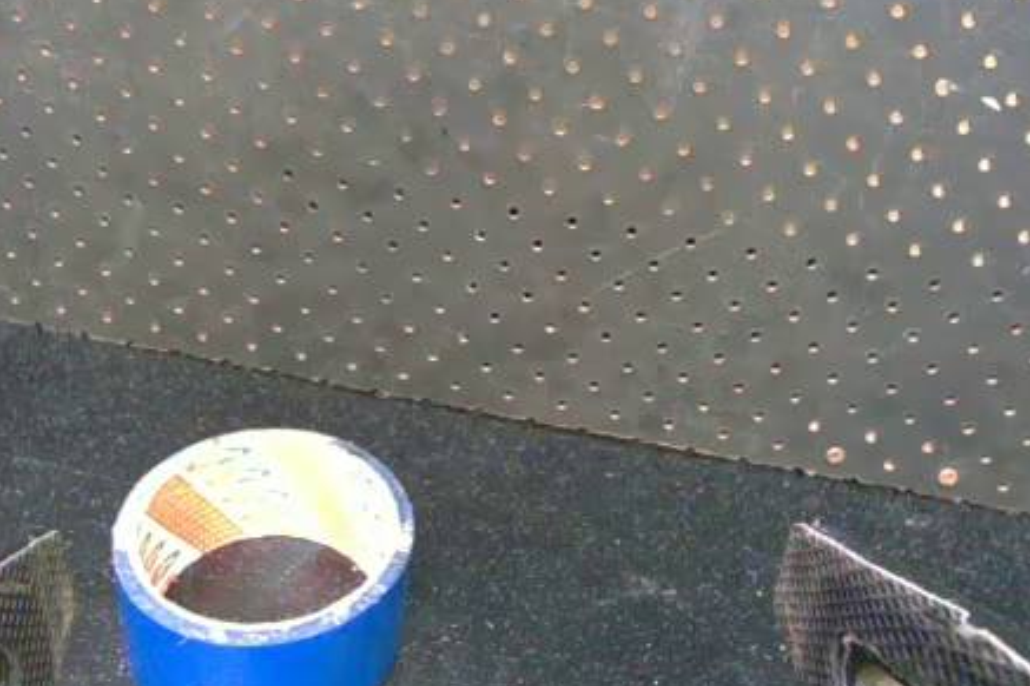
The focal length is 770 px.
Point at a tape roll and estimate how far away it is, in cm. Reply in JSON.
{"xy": [260, 484], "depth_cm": 27.3}
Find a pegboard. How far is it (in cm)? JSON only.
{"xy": [710, 187], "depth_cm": 32.0}
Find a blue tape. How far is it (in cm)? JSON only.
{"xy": [302, 670], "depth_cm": 20.9}
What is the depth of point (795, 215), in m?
0.319
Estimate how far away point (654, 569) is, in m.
0.302
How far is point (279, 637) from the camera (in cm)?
20.2
